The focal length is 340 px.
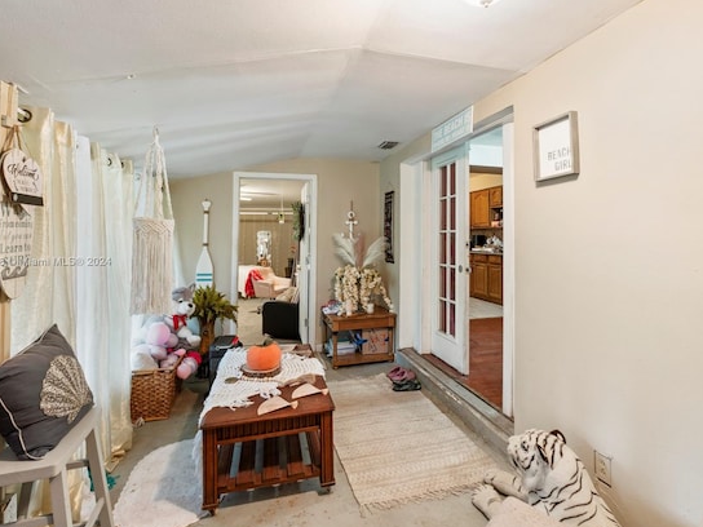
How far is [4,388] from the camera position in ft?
3.41

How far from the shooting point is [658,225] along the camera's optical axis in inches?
47.7

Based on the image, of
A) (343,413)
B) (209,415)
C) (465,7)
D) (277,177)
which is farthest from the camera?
(277,177)

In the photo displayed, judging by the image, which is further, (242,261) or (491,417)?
(242,261)

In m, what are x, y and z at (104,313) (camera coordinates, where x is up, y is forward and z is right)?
(-0.27, 1.89, -1.35)

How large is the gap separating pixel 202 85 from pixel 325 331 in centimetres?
287

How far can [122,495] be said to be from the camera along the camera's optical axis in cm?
171

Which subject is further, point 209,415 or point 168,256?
point 168,256

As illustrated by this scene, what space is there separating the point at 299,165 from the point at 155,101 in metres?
2.29

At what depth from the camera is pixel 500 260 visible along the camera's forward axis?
5.68 metres

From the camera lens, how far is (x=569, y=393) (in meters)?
1.60

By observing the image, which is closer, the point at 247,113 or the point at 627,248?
the point at 627,248

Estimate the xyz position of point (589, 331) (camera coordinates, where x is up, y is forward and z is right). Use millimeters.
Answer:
(-302, 1490, 1066)

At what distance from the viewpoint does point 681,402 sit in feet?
3.76

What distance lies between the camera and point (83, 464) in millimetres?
1382

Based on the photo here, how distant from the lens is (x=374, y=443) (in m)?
2.14

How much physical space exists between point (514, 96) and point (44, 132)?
222 centimetres

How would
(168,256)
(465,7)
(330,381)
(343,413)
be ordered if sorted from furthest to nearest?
(330,381) → (343,413) → (168,256) → (465,7)

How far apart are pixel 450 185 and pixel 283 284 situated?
508 centimetres

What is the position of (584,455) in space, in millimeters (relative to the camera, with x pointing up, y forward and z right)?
(-867, 1513, 1057)

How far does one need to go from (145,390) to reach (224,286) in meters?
1.53

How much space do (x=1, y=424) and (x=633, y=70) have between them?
8.07 ft

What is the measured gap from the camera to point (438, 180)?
326cm
